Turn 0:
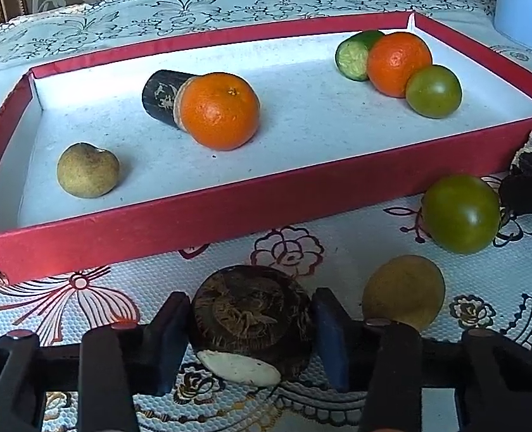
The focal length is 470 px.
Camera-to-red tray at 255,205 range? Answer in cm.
19.1
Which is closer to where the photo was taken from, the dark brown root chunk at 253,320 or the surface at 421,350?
surface at 421,350
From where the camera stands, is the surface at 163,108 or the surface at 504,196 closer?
surface at 504,196
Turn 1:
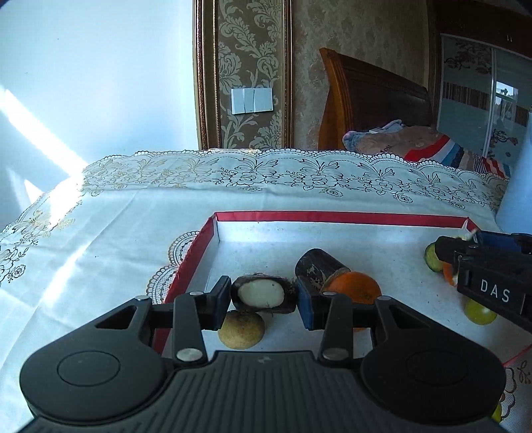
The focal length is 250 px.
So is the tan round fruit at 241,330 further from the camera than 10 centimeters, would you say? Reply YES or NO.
YES
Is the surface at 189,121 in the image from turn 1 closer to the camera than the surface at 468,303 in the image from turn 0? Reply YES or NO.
NO
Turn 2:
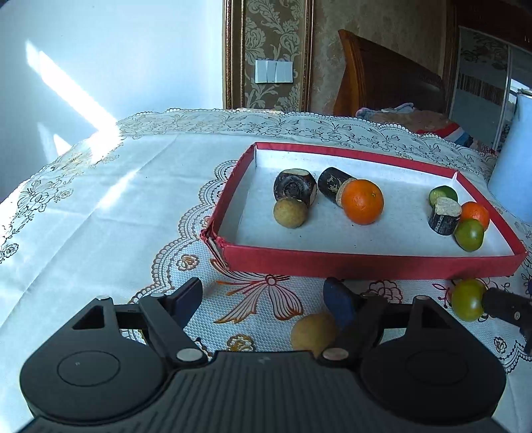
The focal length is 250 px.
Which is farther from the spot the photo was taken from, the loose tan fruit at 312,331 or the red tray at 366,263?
red tray
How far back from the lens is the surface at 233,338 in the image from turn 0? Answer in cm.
13.5
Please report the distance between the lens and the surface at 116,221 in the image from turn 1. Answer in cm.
29.8
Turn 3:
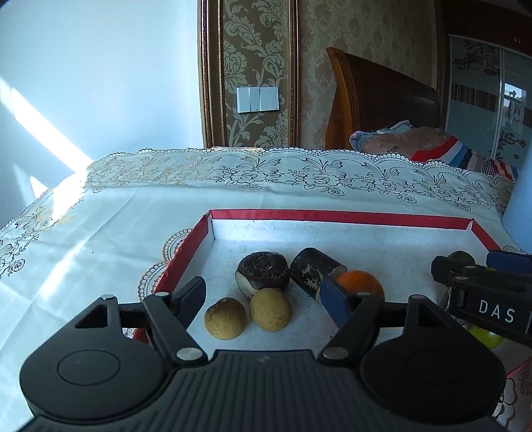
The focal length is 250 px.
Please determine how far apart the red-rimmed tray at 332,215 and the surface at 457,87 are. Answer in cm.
364.8
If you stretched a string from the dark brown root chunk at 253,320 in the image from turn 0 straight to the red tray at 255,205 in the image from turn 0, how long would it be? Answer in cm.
6.3
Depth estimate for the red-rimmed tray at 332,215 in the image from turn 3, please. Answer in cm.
24.3
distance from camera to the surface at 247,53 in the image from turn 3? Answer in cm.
69.6
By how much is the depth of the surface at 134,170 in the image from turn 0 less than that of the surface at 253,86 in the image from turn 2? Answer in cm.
56.1
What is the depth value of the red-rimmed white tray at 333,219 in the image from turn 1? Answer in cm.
25.1
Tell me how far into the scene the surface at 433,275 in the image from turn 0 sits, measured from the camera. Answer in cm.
15.8
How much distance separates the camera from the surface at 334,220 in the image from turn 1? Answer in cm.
25.0
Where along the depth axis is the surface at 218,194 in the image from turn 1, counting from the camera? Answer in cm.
35.6
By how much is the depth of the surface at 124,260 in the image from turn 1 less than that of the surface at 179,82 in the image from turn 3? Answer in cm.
41.5
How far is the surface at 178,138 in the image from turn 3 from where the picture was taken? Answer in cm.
74.2
